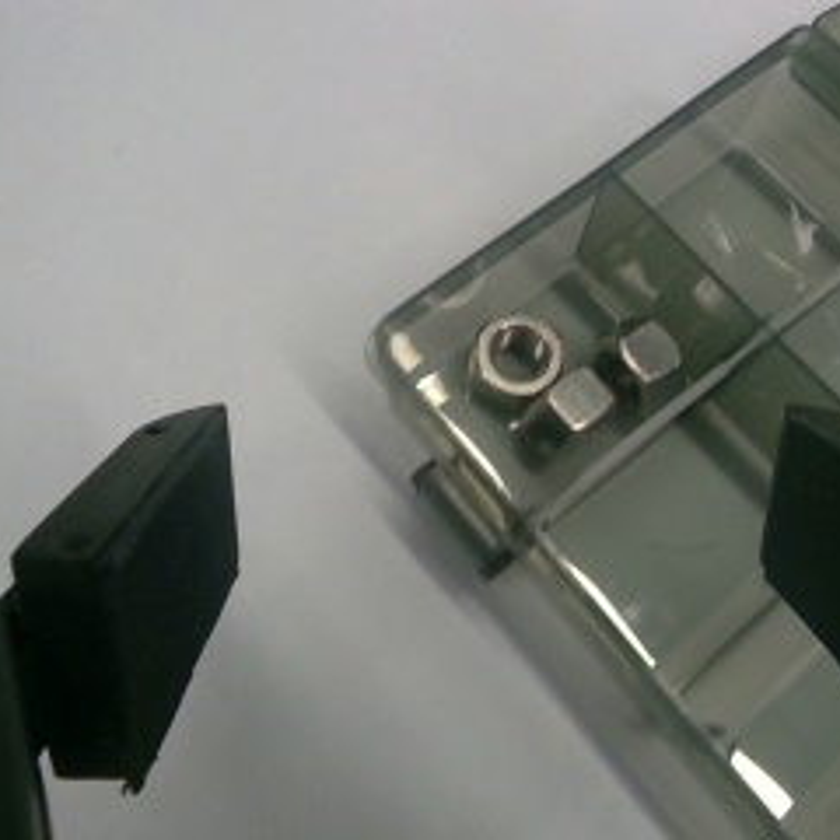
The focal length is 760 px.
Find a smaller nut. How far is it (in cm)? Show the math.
Position in the image: (572, 407)
Edges: (533, 444), (597, 380)
Size in the image = √((597 − 533)² + (444 − 380)²) = 91 px
True size ≈ 2.2 cm
Depth = focal length × true size ÷ size in the image = 760 × 2.2 ÷ 91 = 18.4 cm
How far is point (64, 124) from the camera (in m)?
0.212
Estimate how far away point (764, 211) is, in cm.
20.6
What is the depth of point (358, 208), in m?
0.205
